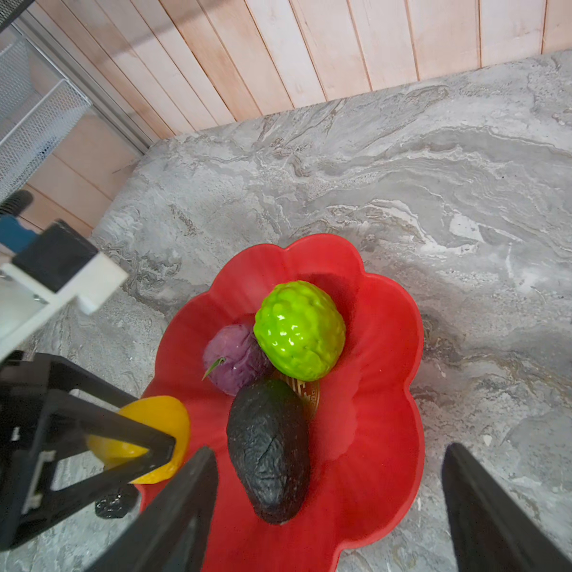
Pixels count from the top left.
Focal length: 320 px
> How far do I need to slide sideways to line up with the purple fruit at (235, 360)?
7.1 cm to the left.
> Is the red fruit bowl at (365, 425) rightward of where the gripper currently is?
Yes.
> Give the horizontal offset in the image from the fingertips to the dark avocado at (267, 423).
3.8 cm to the left.
> What's the approach-axis offset to the purple fruit at (235, 360) from the fingertips?
Roughly 14.4 cm.
> fingertips to the red fruit bowl at (365, 425), forward component along the tool axis only?
Roughly 10.3 cm.
